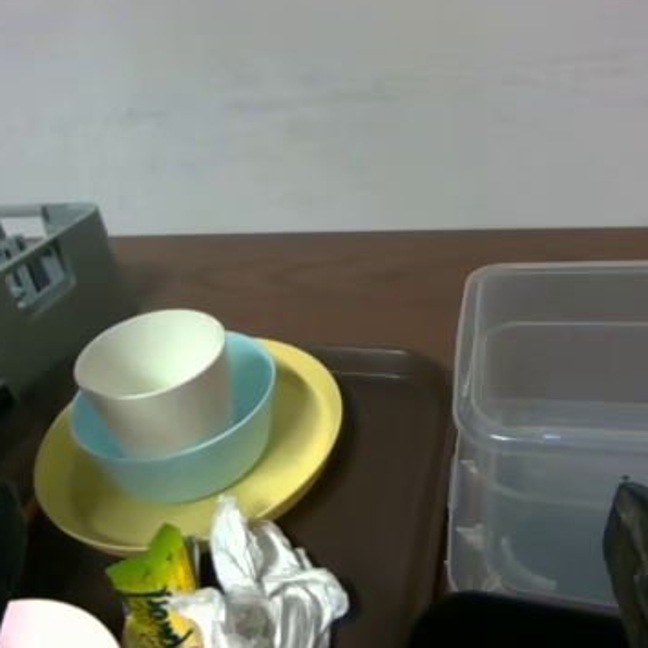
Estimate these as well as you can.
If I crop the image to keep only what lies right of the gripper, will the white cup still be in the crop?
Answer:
no
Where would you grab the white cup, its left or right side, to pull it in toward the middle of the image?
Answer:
right
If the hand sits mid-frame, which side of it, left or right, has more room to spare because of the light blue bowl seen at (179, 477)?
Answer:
right
